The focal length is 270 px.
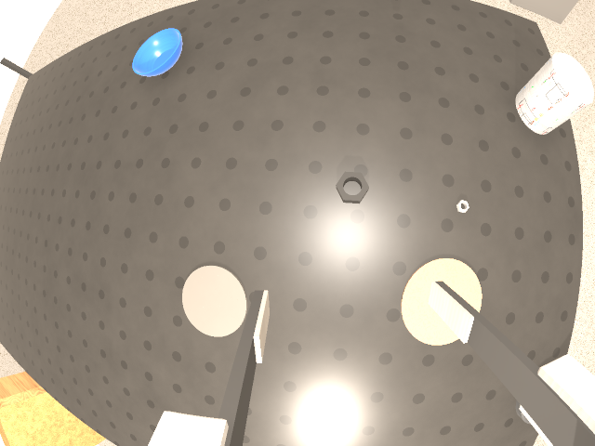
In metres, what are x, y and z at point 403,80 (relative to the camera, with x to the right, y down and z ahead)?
(0.140, -0.190, 0.313)

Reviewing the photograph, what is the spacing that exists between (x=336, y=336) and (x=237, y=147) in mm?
264

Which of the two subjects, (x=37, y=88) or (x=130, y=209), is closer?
(x=130, y=209)

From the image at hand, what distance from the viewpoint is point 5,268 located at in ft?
1.459

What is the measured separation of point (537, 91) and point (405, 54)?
190 mm

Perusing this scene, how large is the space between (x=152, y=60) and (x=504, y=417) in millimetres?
803

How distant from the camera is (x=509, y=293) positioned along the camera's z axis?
26.2 centimetres

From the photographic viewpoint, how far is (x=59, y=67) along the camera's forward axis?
48.3cm

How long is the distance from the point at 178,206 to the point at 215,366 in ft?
0.718

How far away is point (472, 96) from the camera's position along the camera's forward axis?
0.966 ft

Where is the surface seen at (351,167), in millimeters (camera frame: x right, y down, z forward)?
(64, -65, 313)

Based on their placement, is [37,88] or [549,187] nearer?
[549,187]

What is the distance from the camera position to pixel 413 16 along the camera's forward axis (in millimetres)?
321

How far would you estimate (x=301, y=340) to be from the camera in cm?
30.1

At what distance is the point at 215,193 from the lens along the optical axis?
1.113 feet

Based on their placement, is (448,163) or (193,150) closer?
(448,163)

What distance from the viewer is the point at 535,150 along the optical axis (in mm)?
271

